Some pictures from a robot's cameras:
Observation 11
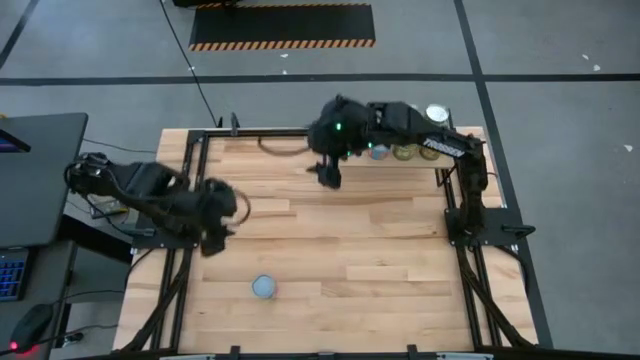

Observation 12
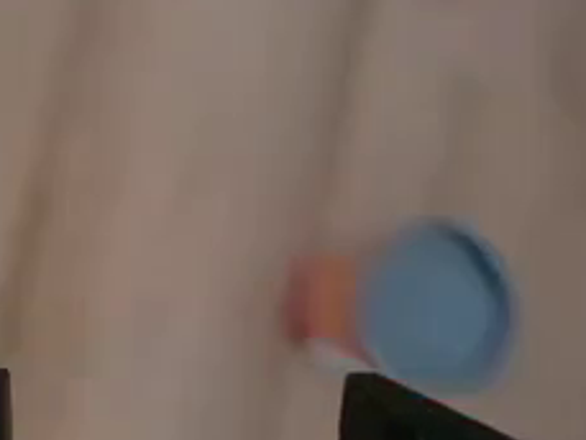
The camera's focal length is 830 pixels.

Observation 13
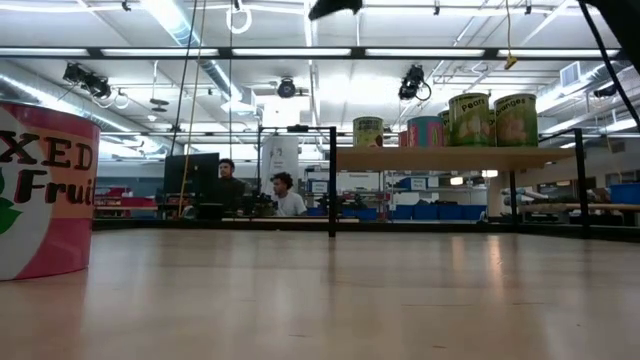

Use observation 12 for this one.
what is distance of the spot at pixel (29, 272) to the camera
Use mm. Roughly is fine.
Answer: 362 mm
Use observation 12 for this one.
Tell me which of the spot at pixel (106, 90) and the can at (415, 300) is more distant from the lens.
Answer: the spot at pixel (106, 90)
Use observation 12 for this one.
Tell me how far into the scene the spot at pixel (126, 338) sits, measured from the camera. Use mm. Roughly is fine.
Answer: 372 mm
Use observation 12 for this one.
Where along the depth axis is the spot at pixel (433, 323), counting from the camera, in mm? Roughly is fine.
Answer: 328 mm
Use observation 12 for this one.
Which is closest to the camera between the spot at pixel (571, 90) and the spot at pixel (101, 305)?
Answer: the spot at pixel (101, 305)
